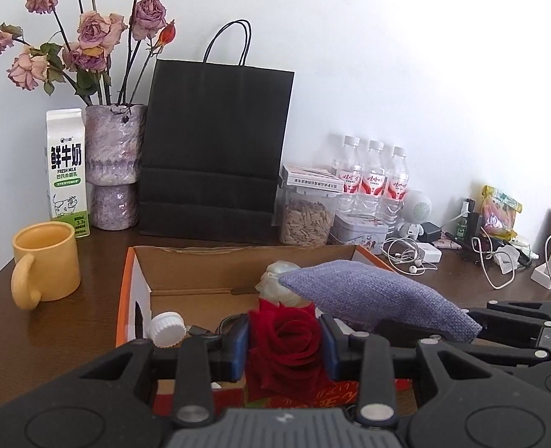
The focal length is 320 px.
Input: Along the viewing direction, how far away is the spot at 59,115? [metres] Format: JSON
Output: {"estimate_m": 0.430}
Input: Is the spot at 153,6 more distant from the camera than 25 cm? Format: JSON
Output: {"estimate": true}
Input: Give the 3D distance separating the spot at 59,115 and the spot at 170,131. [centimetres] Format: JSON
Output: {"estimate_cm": 21.3}
